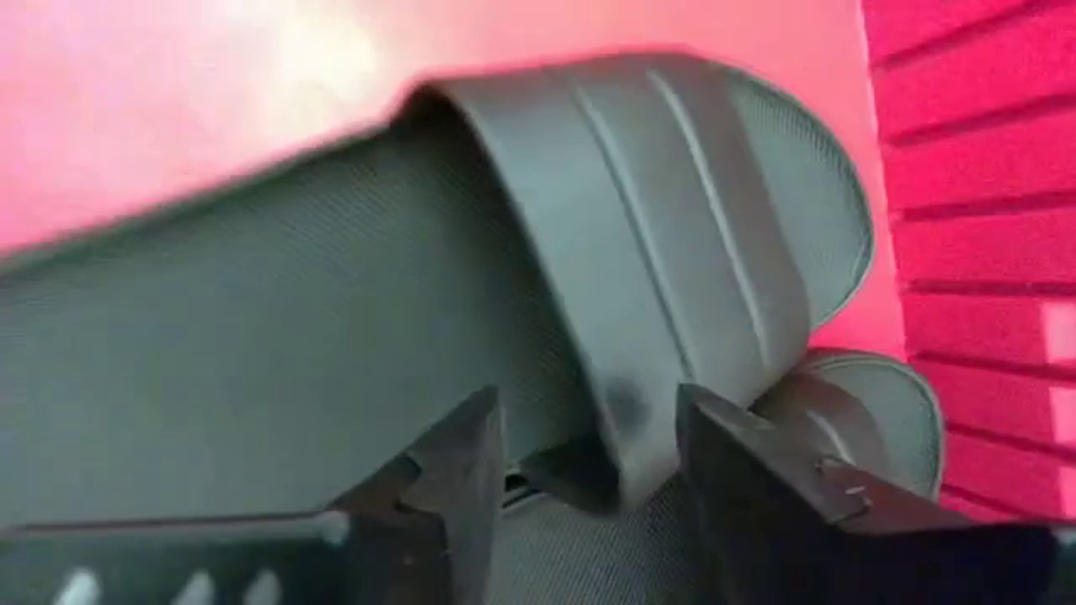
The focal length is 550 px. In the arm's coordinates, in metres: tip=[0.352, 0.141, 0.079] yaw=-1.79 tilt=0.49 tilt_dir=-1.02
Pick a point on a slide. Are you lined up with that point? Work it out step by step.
Slide: pixel (675, 252)
Where the gripper would land: (515, 372)
Gap right in the image ≈ 0.028 m
Gap up in the image ≈ 0.032 m
Image right, in the arm's axes = (cos(yaw), sin(yaw)) = (cos(-1.79), sin(-1.79)) = (-0.217, -0.976)
Image up, in the arm's axes = (-sin(yaw), cos(yaw)) = (0.976, -0.217)
Move = gap right * image right + gap up * image up = 0.028 * (-0.217, -0.976) + 0.032 * (0.976, -0.217) = (0.025, -0.034) m
New position = tip + move = (0.352, 0.141) + (0.025, -0.034) = (0.377, 0.107) m
Distance to move = sqrt(0.025^2 + (-0.034)^2) = 0.042 m
Lined up (within 0.02 m)? 0.042 >= 0.02, so no
